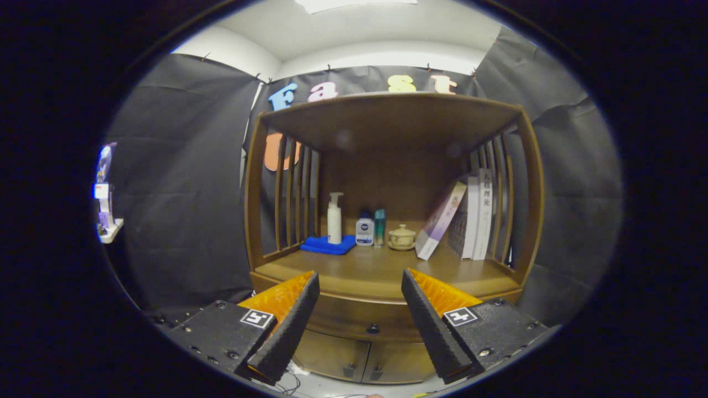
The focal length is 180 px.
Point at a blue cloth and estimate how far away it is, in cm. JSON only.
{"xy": [316, 245], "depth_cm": 48.1}
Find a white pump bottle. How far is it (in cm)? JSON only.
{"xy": [333, 211], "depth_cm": 54.2}
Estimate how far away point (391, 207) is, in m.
0.576
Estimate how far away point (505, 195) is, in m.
0.313
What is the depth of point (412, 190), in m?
0.558
